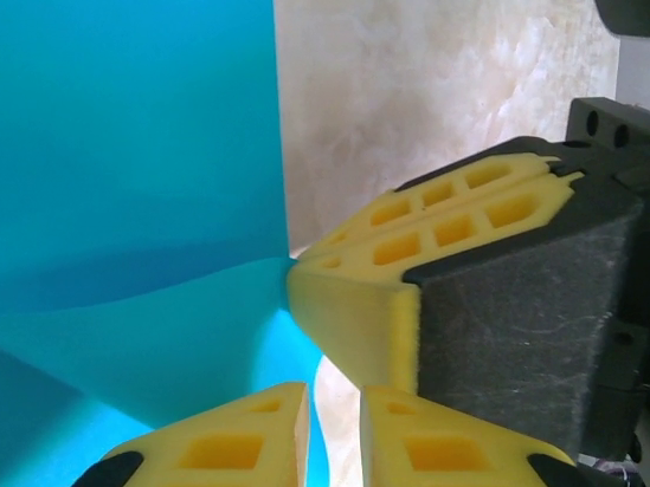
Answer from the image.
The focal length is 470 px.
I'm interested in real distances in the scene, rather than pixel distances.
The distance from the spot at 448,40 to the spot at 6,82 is 6.3 inches.
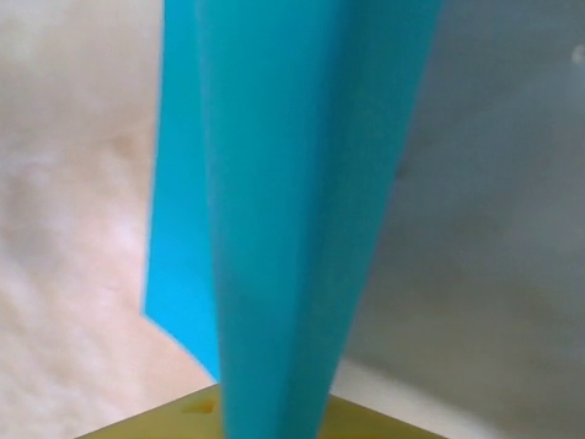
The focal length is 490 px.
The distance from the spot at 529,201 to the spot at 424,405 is 1.8 inches.
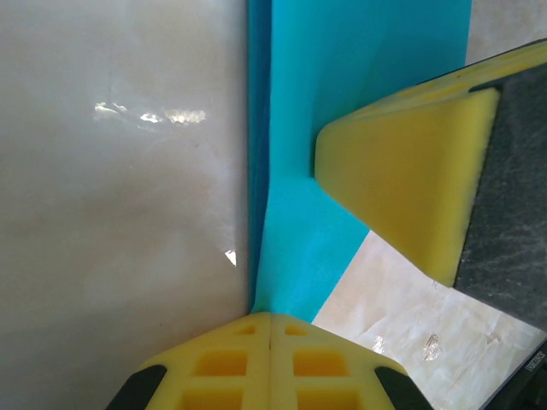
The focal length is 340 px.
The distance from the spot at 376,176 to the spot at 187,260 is 1.7 inches.
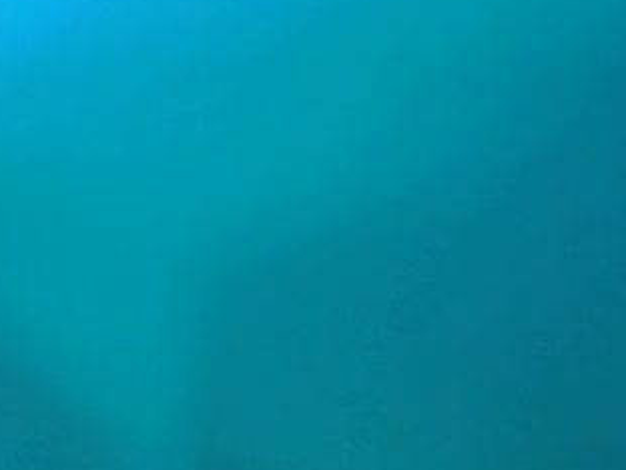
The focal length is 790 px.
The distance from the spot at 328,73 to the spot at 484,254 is 0.8 inches.
